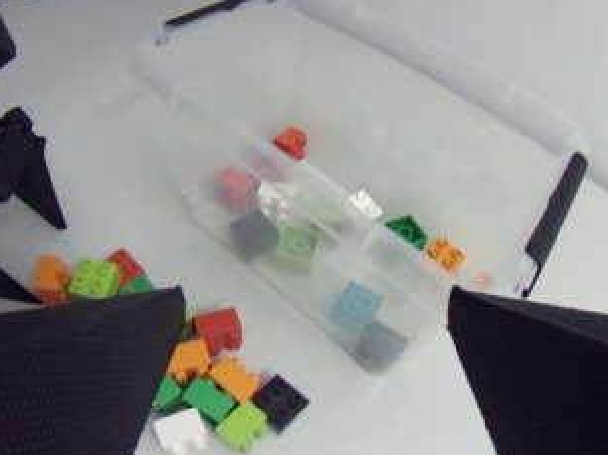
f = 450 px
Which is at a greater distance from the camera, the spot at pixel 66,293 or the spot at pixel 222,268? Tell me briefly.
The spot at pixel 222,268 is further.
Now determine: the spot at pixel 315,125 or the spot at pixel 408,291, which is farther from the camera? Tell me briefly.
The spot at pixel 315,125 is the farther one.
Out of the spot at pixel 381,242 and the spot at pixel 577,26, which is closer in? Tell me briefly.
It looks like the spot at pixel 381,242 is nearer.
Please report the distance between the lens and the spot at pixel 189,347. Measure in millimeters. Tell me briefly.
Close to 304 millimetres.
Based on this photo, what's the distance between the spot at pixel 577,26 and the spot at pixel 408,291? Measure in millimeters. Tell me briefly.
Just about 445 millimetres.
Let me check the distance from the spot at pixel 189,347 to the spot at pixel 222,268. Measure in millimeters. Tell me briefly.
Roughly 94 millimetres.
